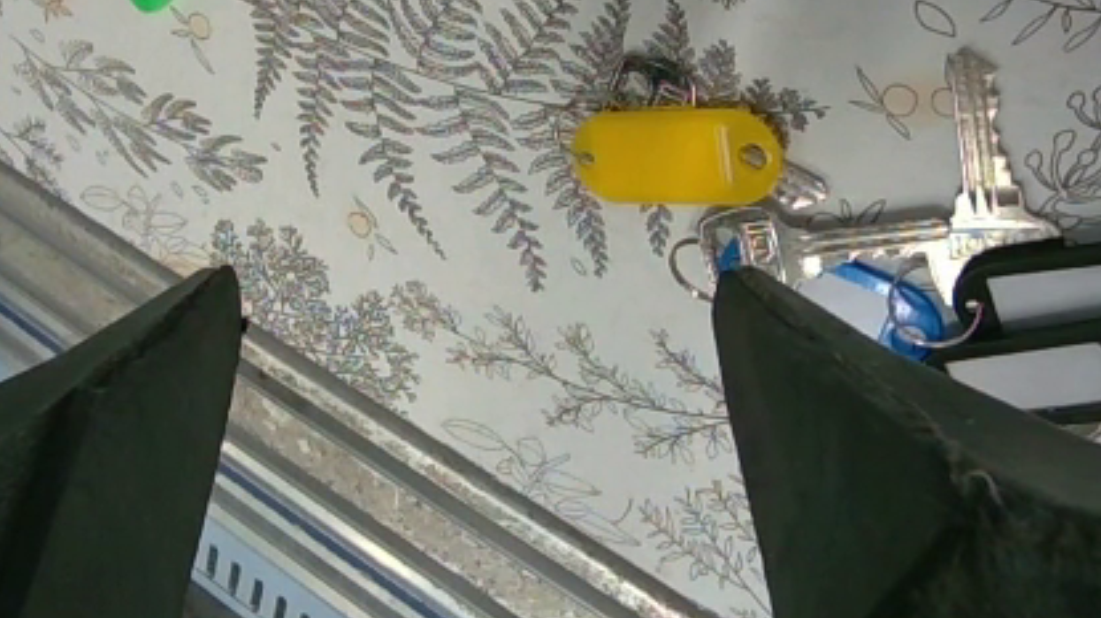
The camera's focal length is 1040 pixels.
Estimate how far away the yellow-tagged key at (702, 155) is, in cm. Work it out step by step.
True span ≈ 4.7 cm
Endpoints: (574, 155), (781, 155)
Span in pixels = 781 − 574 = 207 px
Distance = focal length × true span ÷ span in pixels = 1040 × 4.7 ÷ 207 = 23.6 cm
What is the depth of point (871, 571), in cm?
9.2
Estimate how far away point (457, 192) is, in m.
0.269
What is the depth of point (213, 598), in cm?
39.8
